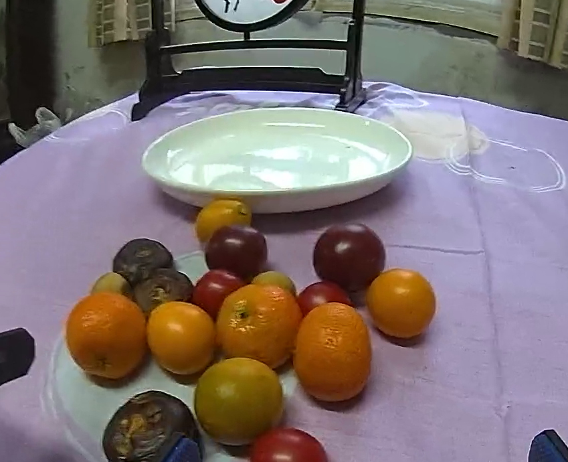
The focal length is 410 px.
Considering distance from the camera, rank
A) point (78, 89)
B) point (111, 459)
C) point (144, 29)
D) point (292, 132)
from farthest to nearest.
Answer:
point (78, 89), point (144, 29), point (292, 132), point (111, 459)

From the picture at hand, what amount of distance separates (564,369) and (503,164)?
11.78 inches

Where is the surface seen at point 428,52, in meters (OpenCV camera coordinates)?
(0.388, -0.543, 1.082)

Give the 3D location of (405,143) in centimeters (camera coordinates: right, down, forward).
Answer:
(11.6, -9.0, 39.5)

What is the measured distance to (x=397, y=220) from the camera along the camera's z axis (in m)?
0.326

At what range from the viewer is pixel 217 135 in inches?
18.92

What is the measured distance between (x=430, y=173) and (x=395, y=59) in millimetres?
877

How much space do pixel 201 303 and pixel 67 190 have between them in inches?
11.46

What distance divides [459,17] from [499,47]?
0.540 ft

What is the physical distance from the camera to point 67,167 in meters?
0.476

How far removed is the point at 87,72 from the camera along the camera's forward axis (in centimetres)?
148.9

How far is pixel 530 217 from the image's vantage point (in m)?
0.323

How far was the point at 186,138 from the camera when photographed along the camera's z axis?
45.6cm

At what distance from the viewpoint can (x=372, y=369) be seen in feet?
0.645

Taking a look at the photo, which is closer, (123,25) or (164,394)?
(164,394)

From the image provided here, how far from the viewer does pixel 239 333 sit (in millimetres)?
191

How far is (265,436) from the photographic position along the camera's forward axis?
0.480 ft

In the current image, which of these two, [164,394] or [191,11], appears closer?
[164,394]

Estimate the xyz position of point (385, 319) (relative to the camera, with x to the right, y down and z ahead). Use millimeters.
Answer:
(53, 45, 206)

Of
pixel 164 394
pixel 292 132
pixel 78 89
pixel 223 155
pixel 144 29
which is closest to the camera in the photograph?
pixel 164 394

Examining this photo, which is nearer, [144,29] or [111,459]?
[111,459]

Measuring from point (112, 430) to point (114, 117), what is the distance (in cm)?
61.5
